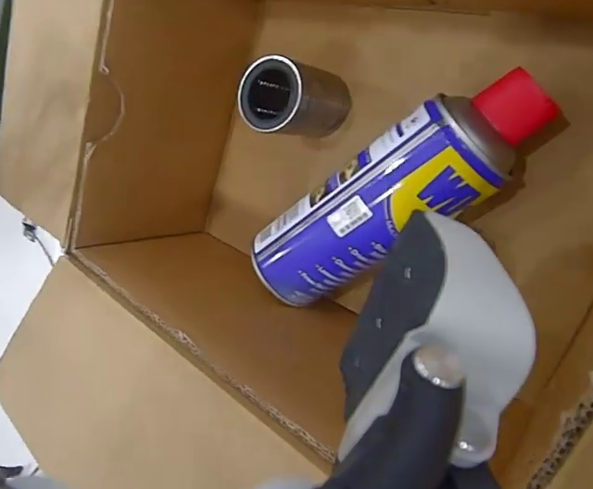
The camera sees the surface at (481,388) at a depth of 8 centimeters.
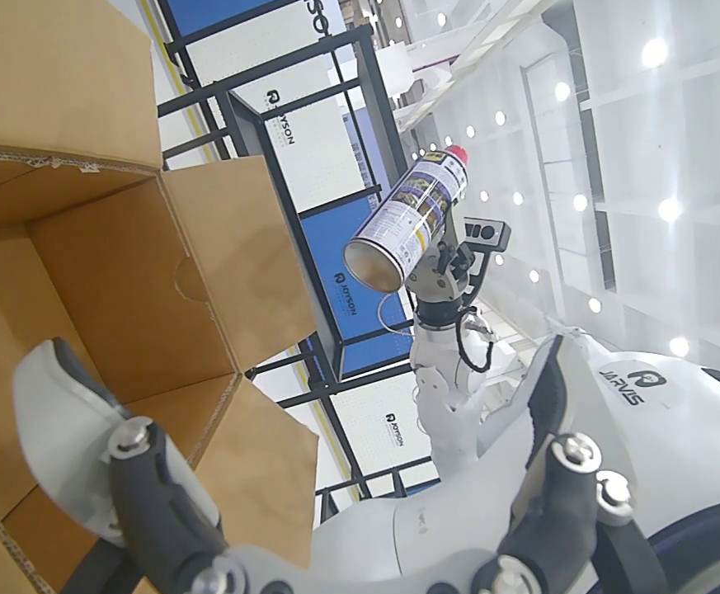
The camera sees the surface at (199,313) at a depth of 43 centimeters.
